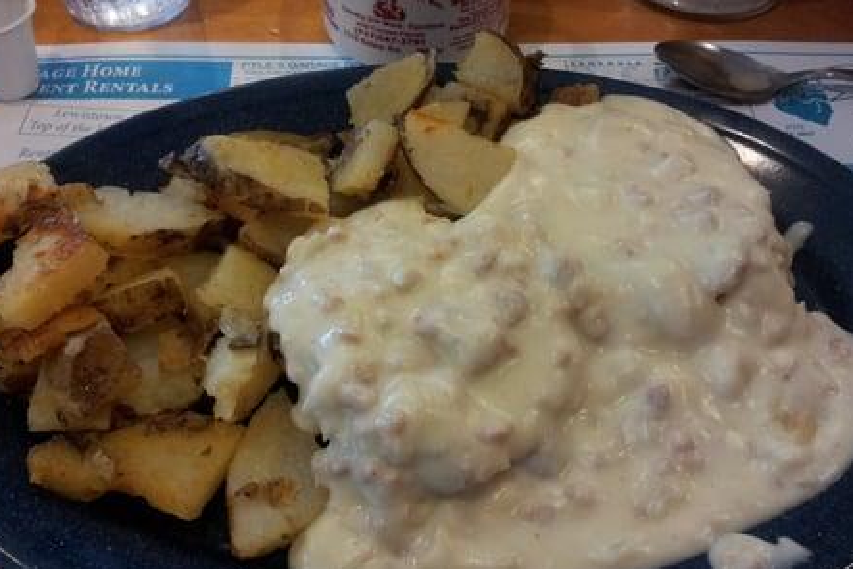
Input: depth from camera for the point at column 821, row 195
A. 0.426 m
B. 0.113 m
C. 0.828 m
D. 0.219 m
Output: A
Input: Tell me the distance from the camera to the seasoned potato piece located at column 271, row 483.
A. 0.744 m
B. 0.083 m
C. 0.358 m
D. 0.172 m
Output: C
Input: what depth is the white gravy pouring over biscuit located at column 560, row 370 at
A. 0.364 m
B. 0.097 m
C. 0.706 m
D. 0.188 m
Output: A
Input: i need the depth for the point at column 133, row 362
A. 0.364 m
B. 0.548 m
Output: A
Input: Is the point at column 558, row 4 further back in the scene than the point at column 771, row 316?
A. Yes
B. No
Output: A
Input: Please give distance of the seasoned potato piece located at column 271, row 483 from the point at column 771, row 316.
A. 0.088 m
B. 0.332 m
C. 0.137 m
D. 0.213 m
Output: C
